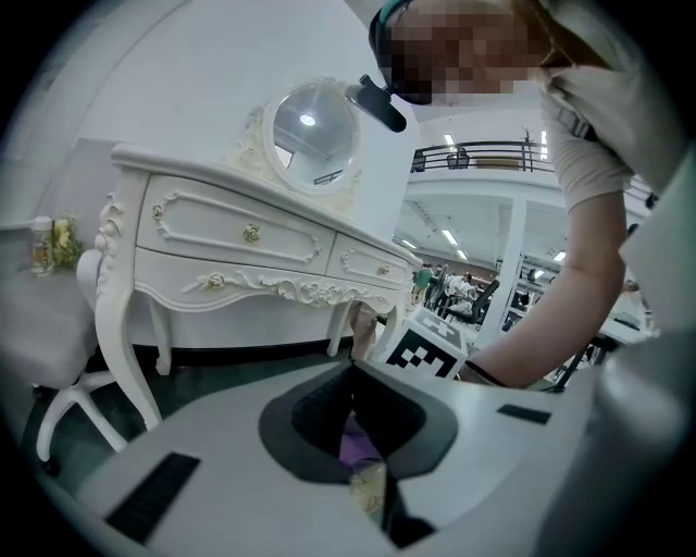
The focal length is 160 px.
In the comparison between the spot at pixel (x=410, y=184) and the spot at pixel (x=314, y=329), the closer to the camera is the spot at pixel (x=314, y=329).
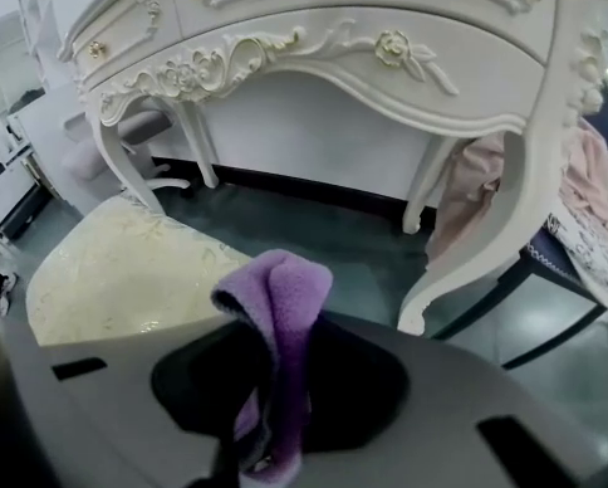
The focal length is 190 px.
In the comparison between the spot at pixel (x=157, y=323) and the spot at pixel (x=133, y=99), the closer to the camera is the spot at pixel (x=157, y=323).
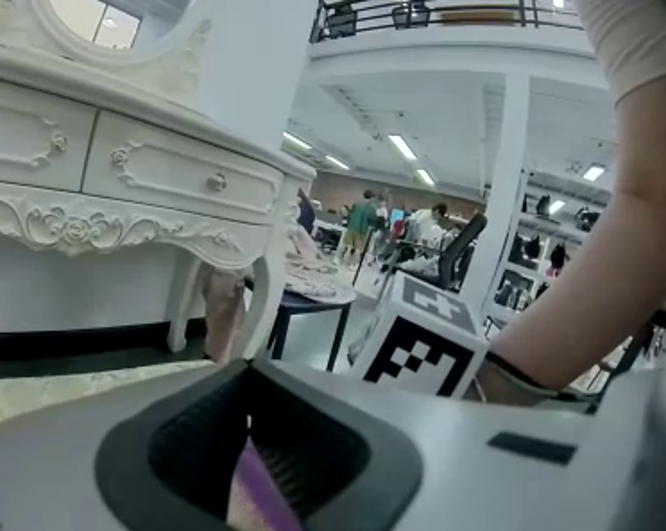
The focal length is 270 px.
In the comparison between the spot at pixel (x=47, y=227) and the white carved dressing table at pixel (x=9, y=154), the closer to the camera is the white carved dressing table at pixel (x=9, y=154).
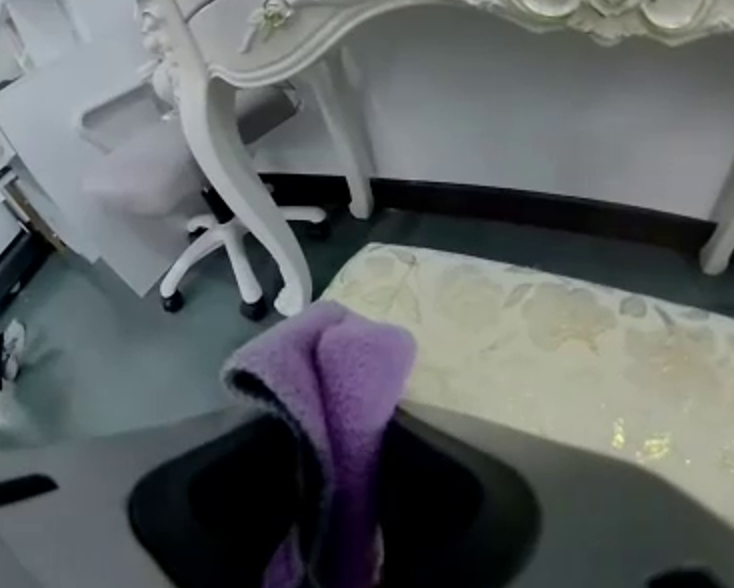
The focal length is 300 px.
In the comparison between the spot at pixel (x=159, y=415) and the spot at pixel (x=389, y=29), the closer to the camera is the spot at pixel (x=389, y=29).
